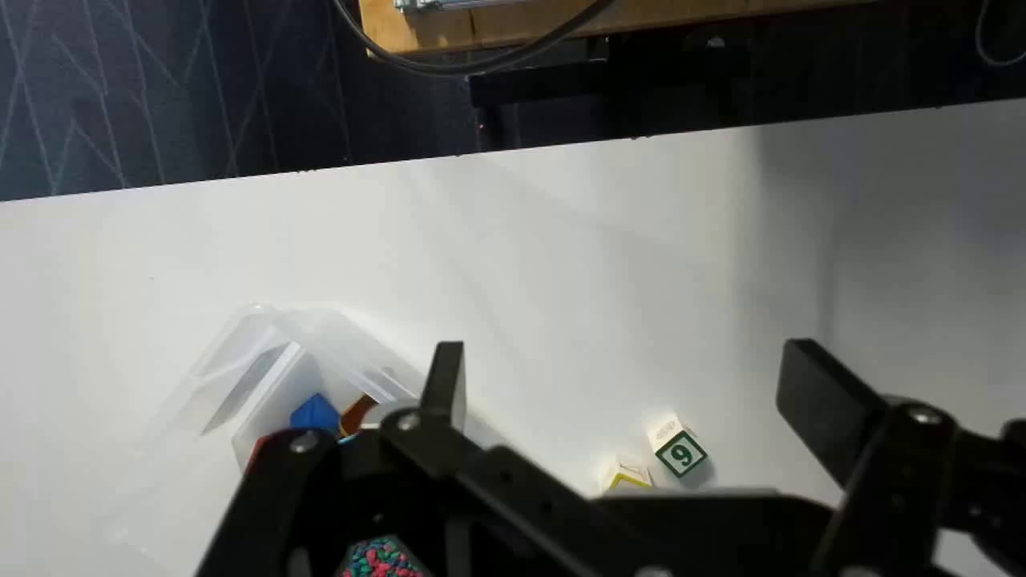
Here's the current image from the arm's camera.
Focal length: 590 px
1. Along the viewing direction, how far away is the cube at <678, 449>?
0.452m
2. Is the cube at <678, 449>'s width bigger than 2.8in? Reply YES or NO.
NO
